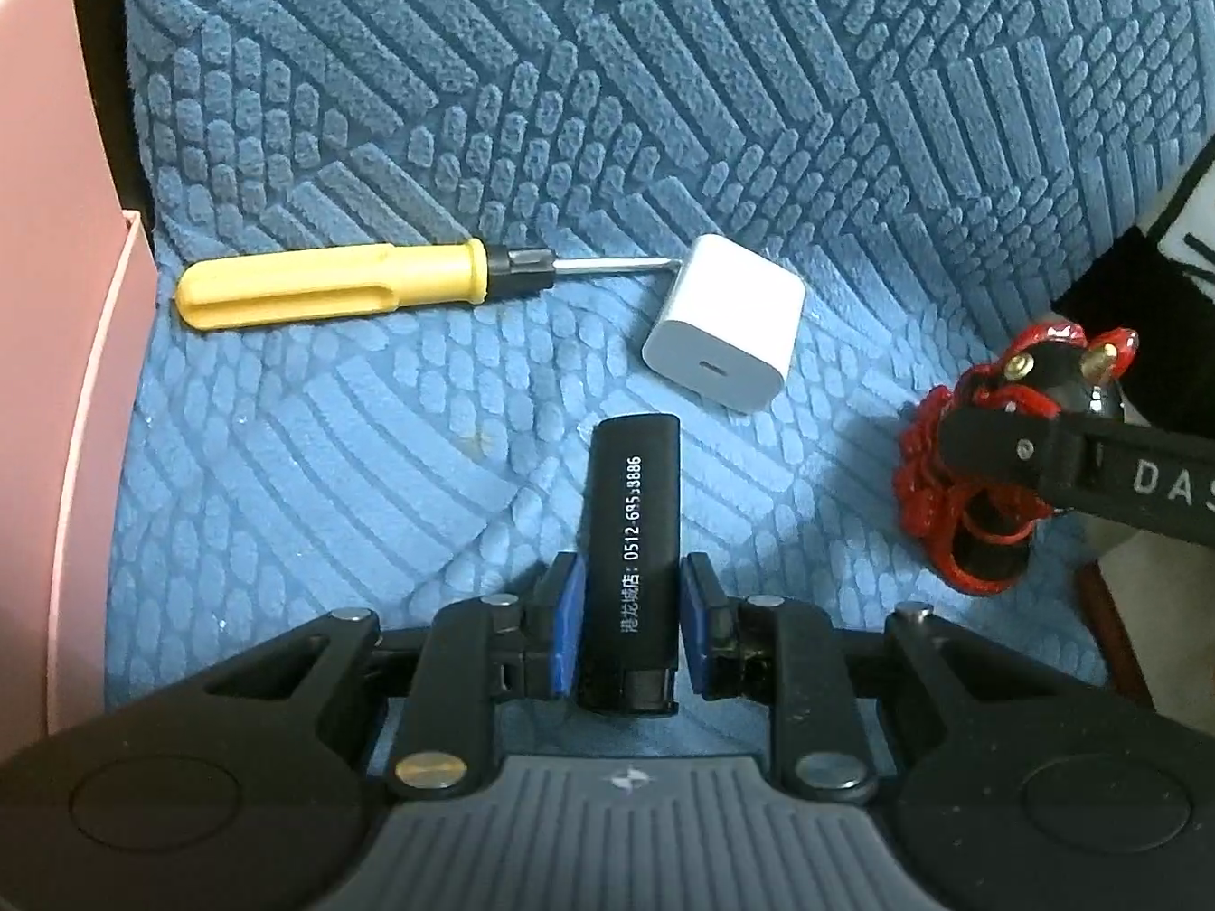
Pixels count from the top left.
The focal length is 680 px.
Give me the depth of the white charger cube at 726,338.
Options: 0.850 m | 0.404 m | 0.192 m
0.192 m
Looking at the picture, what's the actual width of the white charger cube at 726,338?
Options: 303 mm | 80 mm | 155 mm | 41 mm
41 mm
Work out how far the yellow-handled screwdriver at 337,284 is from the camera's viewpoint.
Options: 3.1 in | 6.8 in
6.8 in
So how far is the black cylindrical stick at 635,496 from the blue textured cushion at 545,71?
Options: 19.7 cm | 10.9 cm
10.9 cm
